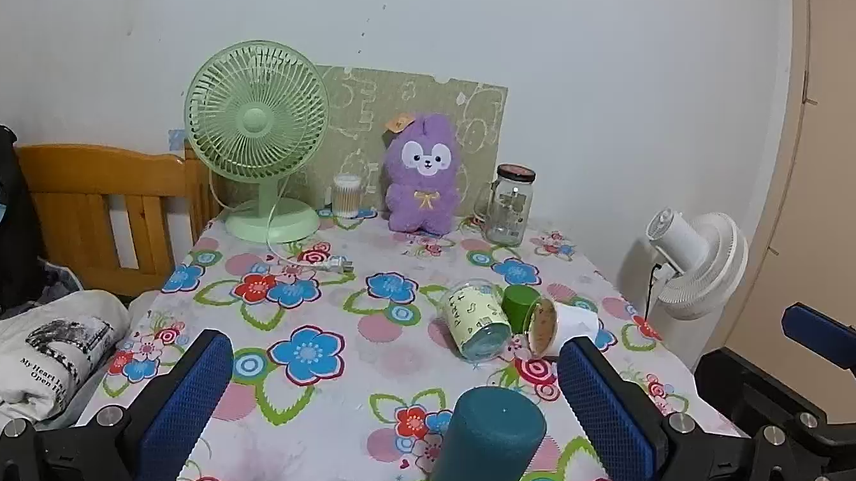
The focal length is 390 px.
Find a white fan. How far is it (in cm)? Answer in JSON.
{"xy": [705, 249], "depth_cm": 71.9}
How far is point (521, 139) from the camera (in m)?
0.793
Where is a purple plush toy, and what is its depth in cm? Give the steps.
Pixel: (422, 160)
Edge pixels: (421, 115), (421, 227)
Span in the image = 227 - 115 = 112 px
Real span ≈ 21.5 cm
Depth = focal length × real span / span in the image = 390 × 21.5 / 112 = 74.9 cm
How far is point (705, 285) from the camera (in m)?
0.671
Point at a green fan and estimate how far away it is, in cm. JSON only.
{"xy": [255, 111], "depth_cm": 51.0}
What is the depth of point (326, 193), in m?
0.781
